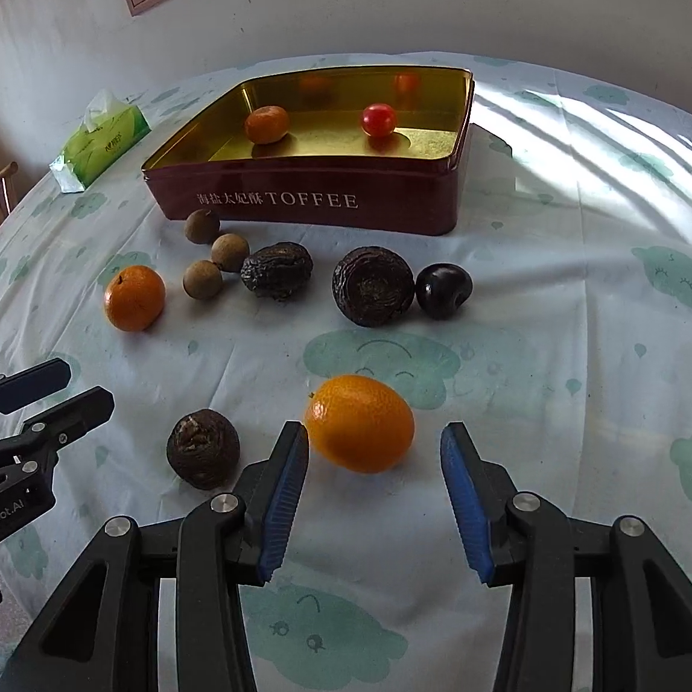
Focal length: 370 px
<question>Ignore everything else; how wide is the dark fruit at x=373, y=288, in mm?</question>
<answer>38</answer>
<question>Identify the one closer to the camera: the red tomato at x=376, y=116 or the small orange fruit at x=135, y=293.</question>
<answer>small orange fruit</answer>
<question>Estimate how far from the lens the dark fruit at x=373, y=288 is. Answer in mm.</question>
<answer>168</answer>
